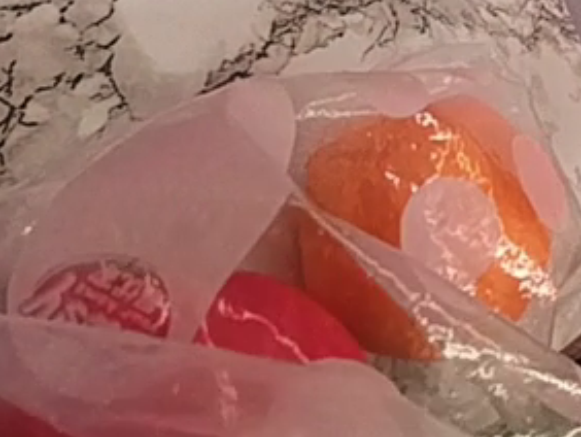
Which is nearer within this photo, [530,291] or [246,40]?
[530,291]

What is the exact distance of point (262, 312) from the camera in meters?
0.114

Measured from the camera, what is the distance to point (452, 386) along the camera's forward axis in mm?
122

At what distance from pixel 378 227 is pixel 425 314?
2.7 cm

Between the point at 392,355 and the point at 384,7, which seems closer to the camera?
the point at 392,355

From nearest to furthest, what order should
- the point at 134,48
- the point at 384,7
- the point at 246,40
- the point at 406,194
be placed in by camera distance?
1. the point at 406,194
2. the point at 134,48
3. the point at 246,40
4. the point at 384,7

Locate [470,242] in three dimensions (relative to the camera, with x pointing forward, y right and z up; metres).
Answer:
(0.150, 0.040, -0.005)

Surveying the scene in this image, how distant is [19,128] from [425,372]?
0.350 ft

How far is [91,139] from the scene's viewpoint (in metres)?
0.170

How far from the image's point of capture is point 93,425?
9.5cm

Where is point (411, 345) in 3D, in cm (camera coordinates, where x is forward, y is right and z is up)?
(12.5, 2.2, -2.3)

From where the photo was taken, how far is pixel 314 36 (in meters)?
0.246

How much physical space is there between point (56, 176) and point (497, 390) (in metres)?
0.110

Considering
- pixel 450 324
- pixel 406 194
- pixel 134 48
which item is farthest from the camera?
pixel 134 48

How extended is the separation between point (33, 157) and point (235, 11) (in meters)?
0.093

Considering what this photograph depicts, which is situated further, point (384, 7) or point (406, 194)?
point (384, 7)

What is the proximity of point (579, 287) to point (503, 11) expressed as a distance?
16.7 centimetres

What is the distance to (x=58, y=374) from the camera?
0.321 ft

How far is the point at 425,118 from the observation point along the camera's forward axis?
6.52 inches

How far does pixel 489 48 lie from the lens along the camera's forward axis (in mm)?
357

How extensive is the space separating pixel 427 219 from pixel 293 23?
0.118m

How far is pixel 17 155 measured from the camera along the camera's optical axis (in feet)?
0.504

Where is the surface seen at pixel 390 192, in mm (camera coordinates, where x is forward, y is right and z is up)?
(150, 22, 6)
